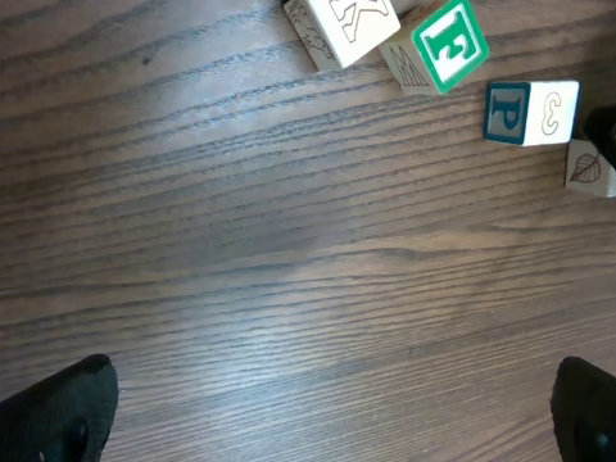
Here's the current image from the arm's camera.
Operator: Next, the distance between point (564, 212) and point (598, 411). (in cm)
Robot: 21.9 cm
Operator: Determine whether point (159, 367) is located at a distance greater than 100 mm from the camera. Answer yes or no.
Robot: Yes
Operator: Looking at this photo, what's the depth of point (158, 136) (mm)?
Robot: 173 mm
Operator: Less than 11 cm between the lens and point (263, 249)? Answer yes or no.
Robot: No
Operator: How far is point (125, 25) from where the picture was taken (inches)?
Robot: 6.2 in
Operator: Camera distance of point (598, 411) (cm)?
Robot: 7.4 cm
